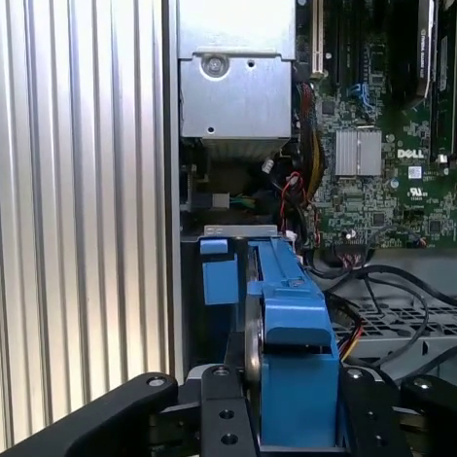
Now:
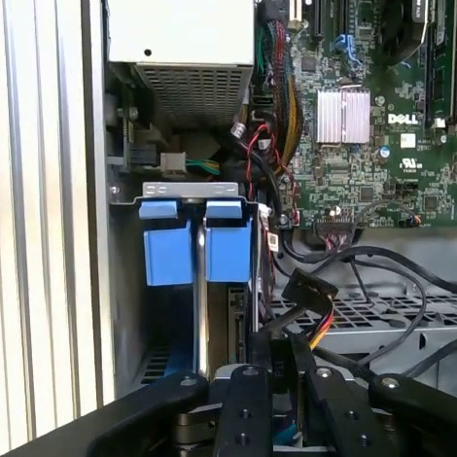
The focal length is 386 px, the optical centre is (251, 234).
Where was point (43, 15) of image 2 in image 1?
[102, 67]
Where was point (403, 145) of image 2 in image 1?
[410, 176]
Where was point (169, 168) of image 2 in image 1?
[216, 206]
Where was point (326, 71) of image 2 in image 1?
[343, 113]
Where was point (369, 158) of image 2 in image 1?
[380, 188]
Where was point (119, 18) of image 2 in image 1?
[189, 104]
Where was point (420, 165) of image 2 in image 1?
[425, 194]
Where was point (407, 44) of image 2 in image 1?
[413, 98]
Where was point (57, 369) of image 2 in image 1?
[110, 367]
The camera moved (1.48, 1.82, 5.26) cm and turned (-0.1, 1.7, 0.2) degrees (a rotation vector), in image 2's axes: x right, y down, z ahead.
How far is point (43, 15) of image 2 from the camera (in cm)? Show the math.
Same point in image 1: (102, 67)
Lens distortion: small
Corrected for the turn = (102, 67) rotated by (0.1, -1.7, -0.2) degrees = (88, 65)
Disparity in y = 65 − 15 = 50 px
Pixels from centre = 65 − 234 = -169 px
Depth = (focal length × move down − pixels from centre × move ahead) / disparity = (386 × 1.82 − (-169) × 5.26) / 50 = (702.52 − (-888.94)) / 50 = 1591.46 / 50 = 31.8 cm
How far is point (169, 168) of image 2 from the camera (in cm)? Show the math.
Same point in image 1: (216, 206)
Lens distortion: small
Corrected for the turn = (216, 206) rotated by (0.1, -1.7, -0.2) degrees = (204, 205)
Disparity in y = 205 − 168 = 37 px
Pixels from centre = 205 − 234 = -29 px
Depth = (focal length × move down − pixels from centre × move ahead) / disparity = (386 × 1.82 − (-29) × 5.26) / 37 = (702.52 − (-152.54)) / 37 = 855.06 / 37 = 23.1 cm
